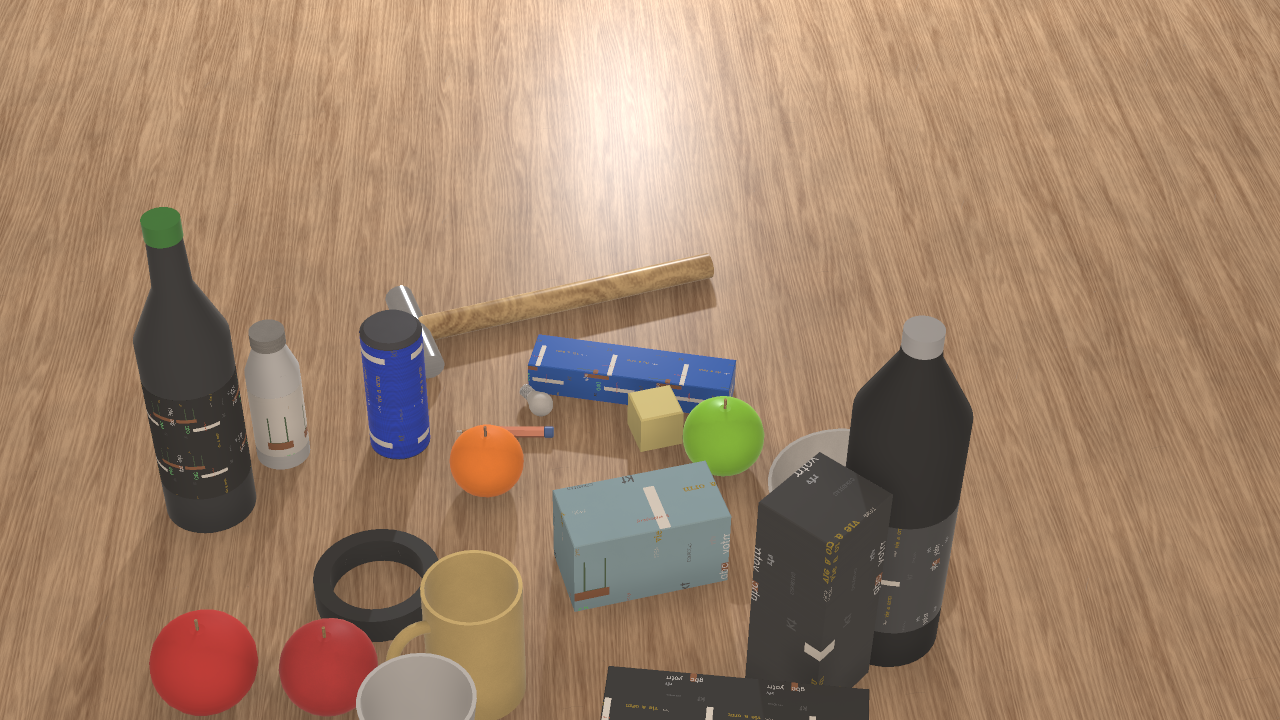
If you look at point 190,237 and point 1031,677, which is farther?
point 190,237

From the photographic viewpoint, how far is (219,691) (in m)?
1.44

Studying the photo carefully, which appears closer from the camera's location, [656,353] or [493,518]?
[493,518]

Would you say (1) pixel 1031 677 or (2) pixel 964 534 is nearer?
(1) pixel 1031 677

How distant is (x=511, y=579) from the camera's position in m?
1.46

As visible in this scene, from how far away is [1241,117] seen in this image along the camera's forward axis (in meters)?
2.14

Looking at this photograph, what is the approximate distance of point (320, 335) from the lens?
71.91 inches

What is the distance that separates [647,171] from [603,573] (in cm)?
62.2

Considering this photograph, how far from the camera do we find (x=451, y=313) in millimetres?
1814

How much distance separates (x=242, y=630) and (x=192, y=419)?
186mm

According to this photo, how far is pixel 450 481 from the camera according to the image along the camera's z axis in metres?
1.68

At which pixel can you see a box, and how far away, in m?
[641,535], 1.528 m

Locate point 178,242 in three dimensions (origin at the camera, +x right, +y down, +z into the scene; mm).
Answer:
(-351, -89, 1465)

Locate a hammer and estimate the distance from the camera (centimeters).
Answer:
(544, 301), 183.6 centimeters

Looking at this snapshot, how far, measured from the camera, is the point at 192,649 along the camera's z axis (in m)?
1.43

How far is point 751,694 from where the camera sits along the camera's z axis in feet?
4.62

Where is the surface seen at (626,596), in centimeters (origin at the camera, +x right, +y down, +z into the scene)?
(-1.1, 19.3, 157.0)

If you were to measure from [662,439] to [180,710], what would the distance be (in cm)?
48.7

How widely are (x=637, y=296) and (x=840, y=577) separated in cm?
55.8
